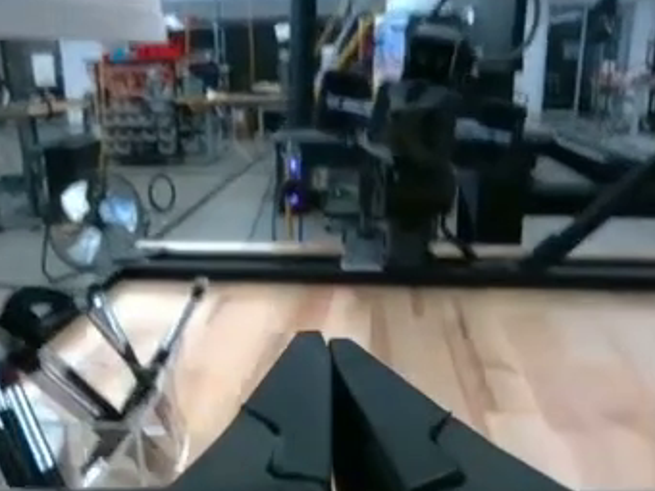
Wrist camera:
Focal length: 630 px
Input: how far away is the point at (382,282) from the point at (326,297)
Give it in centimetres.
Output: 6.5 centimetres.
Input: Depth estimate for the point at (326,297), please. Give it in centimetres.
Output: 53.3 centimetres.
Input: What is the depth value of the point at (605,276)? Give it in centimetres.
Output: 57.0 centimetres.
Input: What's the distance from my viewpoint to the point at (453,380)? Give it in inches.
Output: 16.5 inches.
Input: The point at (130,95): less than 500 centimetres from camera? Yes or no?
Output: Yes.
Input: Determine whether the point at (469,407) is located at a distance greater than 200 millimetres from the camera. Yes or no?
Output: Yes.
